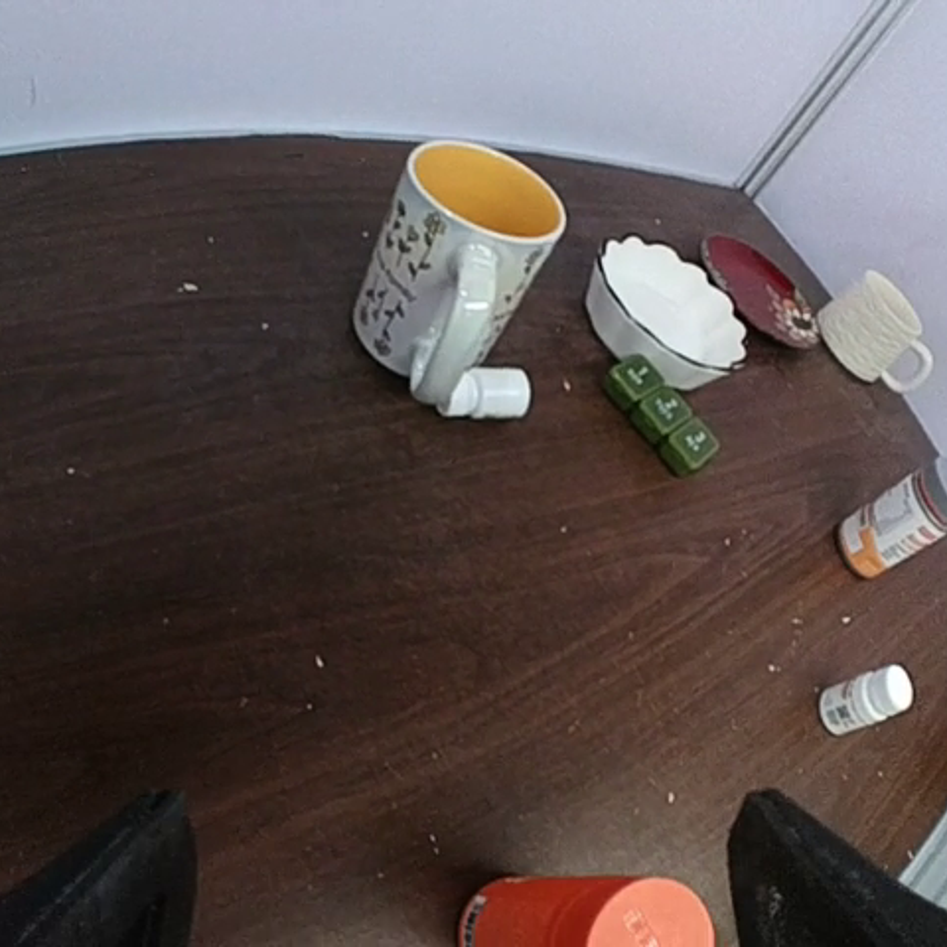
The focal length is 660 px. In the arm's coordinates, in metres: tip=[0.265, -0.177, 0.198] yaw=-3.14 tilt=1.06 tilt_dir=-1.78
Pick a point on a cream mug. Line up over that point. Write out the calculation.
Cream mug: at (460, 251)
Where the gripper would land: (304, 861)
Error right in the picture ≈ 0.025 m
Error up in the picture ≈ 0.257 m
Picture right, in the arm's axes = (cos(yaw), sin(yaw)) = (cos(-3.14), sin(-3.14)) = (-1.000, -0.002)
Picture up, in the arm's axes = (-sin(yaw), cos(yaw)) = (0.002, -1.000)
Move = error right * picture right + error up * picture up = 0.025 * (-1.000, -0.002) + 0.257 * (0.002, -1.000) = (-0.024, -0.257) m
New position = tip + move = (0.265, -0.177) + (-0.024, -0.257) = (0.241, -0.434) m
Length of the move = sqrt((-0.024)^2 + (-0.257)^2) = 0.258 m
Lined up before moving (within 0.02 m)? 0.258 >= 0.02, so no
